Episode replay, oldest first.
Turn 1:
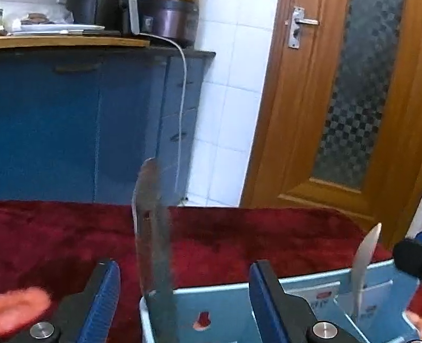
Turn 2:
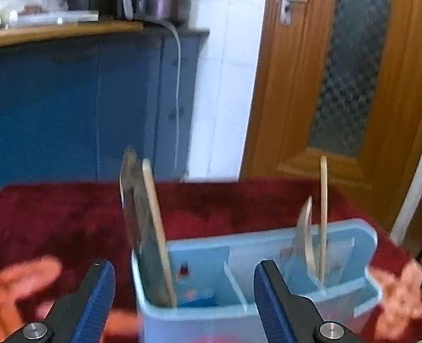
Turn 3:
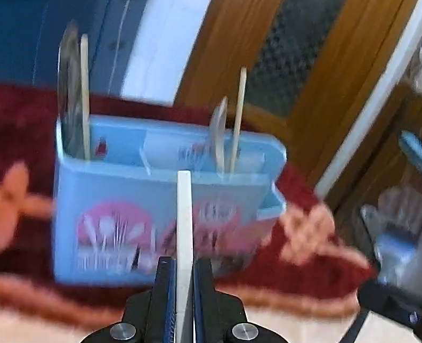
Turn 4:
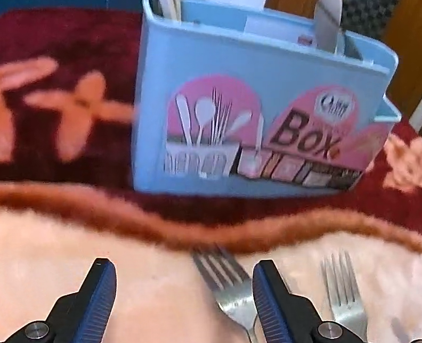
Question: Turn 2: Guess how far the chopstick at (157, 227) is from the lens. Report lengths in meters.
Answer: 0.20

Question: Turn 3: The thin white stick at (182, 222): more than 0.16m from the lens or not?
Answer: no

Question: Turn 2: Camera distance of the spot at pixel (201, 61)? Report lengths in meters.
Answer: 1.55

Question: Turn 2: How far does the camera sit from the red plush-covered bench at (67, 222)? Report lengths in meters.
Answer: 0.37

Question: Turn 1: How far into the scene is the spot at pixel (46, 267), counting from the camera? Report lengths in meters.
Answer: 0.29

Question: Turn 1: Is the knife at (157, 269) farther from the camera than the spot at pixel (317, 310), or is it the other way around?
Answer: spot at pixel (317, 310)

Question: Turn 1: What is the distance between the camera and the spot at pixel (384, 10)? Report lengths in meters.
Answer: 1.13

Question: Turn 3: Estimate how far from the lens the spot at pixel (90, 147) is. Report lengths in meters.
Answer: 0.23

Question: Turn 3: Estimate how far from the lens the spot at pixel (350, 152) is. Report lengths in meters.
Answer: 1.50

